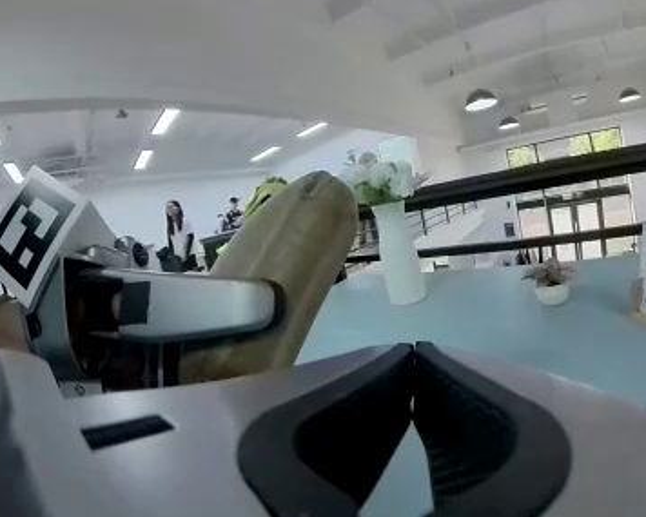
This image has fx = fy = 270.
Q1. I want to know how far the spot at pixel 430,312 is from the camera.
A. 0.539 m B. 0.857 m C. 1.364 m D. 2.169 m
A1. A

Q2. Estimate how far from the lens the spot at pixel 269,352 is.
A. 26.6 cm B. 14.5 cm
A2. B

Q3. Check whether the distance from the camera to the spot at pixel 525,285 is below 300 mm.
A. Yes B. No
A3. B

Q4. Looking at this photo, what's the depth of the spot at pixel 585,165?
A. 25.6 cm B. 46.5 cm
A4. B

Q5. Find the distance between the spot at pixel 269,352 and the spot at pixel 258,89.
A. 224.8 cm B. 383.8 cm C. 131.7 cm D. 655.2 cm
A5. B

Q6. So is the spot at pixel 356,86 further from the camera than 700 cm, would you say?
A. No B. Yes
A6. A

